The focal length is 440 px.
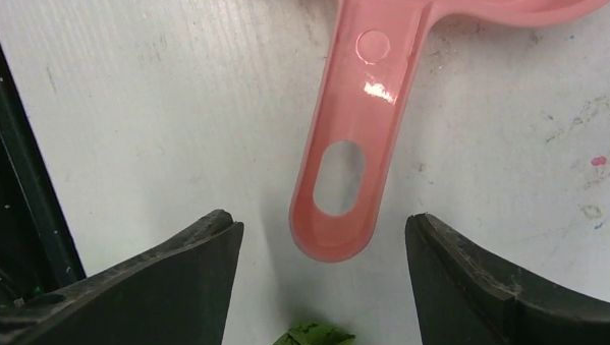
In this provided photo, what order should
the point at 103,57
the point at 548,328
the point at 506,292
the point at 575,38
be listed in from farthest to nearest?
the point at 103,57, the point at 575,38, the point at 506,292, the point at 548,328

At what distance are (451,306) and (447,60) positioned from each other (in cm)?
9.5

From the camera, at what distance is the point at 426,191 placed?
171mm

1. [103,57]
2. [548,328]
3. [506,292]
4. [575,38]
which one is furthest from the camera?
[103,57]

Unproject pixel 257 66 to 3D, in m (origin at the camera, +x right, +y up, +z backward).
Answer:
(-0.017, 0.039, -0.166)

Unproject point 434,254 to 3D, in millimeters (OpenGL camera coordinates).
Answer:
(33, -21, -109)

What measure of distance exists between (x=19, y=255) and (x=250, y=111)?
117mm

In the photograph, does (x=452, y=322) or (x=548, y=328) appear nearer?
(x=548, y=328)

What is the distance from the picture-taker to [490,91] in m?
0.158

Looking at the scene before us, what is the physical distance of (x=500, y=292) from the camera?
0.078 metres

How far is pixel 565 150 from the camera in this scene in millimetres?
160

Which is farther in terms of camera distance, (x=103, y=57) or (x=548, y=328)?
(x=103, y=57)

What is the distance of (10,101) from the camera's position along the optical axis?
0.184 m

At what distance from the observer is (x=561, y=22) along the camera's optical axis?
0.148 meters

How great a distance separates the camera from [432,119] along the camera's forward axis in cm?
16.3

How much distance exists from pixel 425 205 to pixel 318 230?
5.6 centimetres

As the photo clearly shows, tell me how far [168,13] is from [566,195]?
0.165 m

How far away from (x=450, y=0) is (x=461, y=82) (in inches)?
1.46

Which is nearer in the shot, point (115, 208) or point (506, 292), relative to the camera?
point (506, 292)

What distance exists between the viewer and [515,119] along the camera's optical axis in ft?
0.523

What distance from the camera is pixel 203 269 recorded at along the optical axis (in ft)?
0.368

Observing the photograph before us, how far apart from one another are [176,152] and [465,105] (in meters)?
0.113

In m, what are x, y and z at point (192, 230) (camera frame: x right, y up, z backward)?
(-0.031, -0.016, -0.124)
